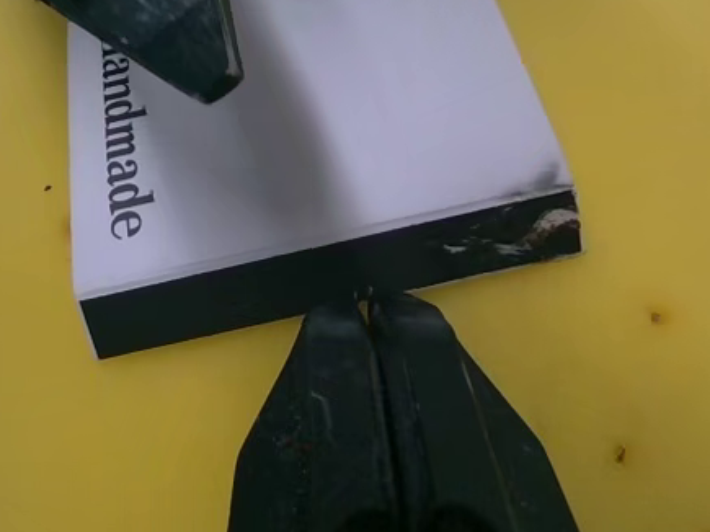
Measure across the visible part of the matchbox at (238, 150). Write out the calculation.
Physical size ~ 8.4 cm
Opposite edges: (71, 188), (532, 86)
Apparent size = sqrt((532 - 71)**2 + (188 - 86)**2) = 472 px
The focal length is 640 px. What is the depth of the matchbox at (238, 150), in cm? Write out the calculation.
Depth = focal length * physical size / apparent size = 640 * 8.4 / 472 = 11.4 cm
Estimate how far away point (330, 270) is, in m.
0.103
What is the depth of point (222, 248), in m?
0.103
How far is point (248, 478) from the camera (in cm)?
6.4
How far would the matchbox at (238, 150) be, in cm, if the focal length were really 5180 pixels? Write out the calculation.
Depth = focal length * physical size / apparent size = 5180 * 8.4 / 472 = 92.2 cm
